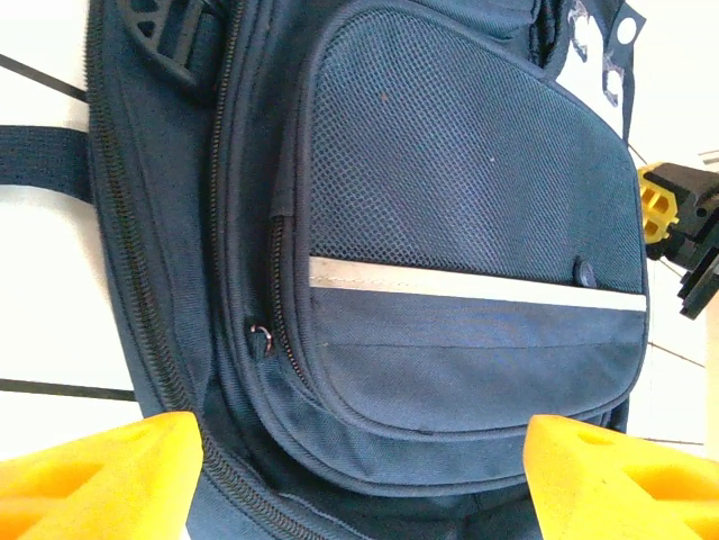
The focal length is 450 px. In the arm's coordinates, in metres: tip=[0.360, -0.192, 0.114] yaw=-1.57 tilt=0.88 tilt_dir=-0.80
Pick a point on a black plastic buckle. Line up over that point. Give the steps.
Black plastic buckle: at (178, 34)
Where the gripper would land: (209, 389)
Error right in the picture ≈ -0.014 m
Error up in the picture ≈ 0.133 m
Picture right, in the arm's axes = (cos(yaw), sin(yaw)) = (cos(-1.57), sin(-1.57)) = (0.001, -1.000)
Picture up, in the arm's axes = (-sin(yaw), cos(yaw)) = (1.000, 0.001)
Move = error right · picture right + error up · picture up = -0.014 · (0.001, -1.000) + 0.133 · (1.000, 0.001) = (0.133, 0.014) m
New position = tip + move = (0.360, -0.192) + (0.133, 0.014) = (0.493, -0.178) m
Length of the move = √(0.133² + 0.014²) = 0.134 m
Lined up already (within 0.02 m)? 0.134 ≥ 0.02, so no
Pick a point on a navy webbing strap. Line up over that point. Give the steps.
Navy webbing strap: at (46, 158)
Where the gripper would land: (209, 389)
Error right in the picture ≈ -0.050 m
Error up in the picture ≈ 0.078 m
Picture right, in the arm's axes = (cos(yaw), sin(yaw)) = (cos(-1.57), sin(-1.57)) = (0.001, -1.000)
Picture up, in the arm's axes = (-sin(yaw), cos(yaw)) = (1.000, 0.001)
Move = error right · picture right + error up · picture up = -0.050 · (0.001, -1.000) + 0.078 · (1.000, 0.001) = (0.078, 0.050) m
New position = tip + move = (0.360, -0.192) + (0.078, 0.050) = (0.438, -0.142) m
Length of the move = √(0.078² + 0.050²) = 0.093 m
Lined up already (within 0.02 m)? 0.093 ≥ 0.02, so no
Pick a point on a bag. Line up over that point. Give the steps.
Bag: at (367, 203)
Where the gripper would land: (209, 389)
Error right in the picture ≈ 0.039 m
Error up in the picture ≈ 0.066 m
Picture right, in the arm's axes = (cos(yaw), sin(yaw)) = (cos(-1.57), sin(-1.57)) = (0.001, -1.000)
Picture up, in the arm's axes = (-sin(yaw), cos(yaw)) = (1.000, 0.001)
Move = error right · picture right + error up · picture up = 0.039 · (0.001, -1.000) + 0.066 · (1.000, 0.001) = (0.066, -0.039) m
New position = tip + move = (0.360, -0.192) + (0.066, -0.039) = (0.426, -0.231) m
Length of the move = √(0.066² + (-0.039)²) = 0.077 m
Lined up already (within 0.02 m)? 0.077 ≥ 0.02, so no
